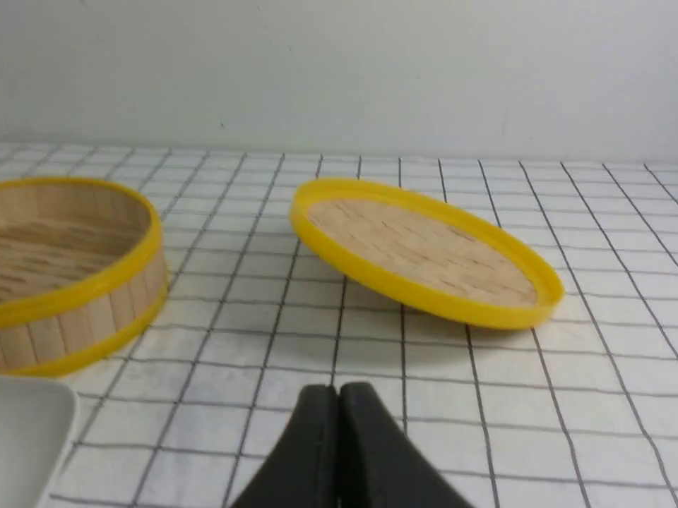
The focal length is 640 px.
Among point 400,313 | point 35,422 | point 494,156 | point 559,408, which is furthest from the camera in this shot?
point 494,156

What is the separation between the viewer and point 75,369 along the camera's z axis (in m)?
0.432

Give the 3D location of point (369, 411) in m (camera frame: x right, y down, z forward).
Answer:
(0.005, 0.025, 0.101)

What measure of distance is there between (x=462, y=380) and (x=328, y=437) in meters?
0.357

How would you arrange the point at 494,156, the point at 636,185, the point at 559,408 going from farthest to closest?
the point at 494,156 > the point at 636,185 > the point at 559,408

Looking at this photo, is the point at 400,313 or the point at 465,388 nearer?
the point at 465,388

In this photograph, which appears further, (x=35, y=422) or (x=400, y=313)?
(x=400, y=313)

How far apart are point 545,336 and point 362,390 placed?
1.313 feet

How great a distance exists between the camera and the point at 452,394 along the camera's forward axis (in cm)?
42.3

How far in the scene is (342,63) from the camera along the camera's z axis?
0.748 metres

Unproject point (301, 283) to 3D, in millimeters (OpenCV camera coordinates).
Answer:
(-31, 26, 541)

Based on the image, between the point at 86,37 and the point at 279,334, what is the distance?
483 millimetres

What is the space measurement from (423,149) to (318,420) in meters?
0.725

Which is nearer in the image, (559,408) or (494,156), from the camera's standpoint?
(559,408)

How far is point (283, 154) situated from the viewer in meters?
0.803

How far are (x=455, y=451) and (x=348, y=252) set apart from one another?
0.449 ft

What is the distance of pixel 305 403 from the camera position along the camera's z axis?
105 millimetres

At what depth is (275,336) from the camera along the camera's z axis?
47.5 cm

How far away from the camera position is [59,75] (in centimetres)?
77.1

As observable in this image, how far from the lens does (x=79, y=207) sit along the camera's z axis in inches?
22.08

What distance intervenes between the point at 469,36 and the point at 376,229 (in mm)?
300

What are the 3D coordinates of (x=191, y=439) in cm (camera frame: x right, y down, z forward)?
(-8.9, 11.2, 38.1)

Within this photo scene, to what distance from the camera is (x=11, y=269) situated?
1.640ft
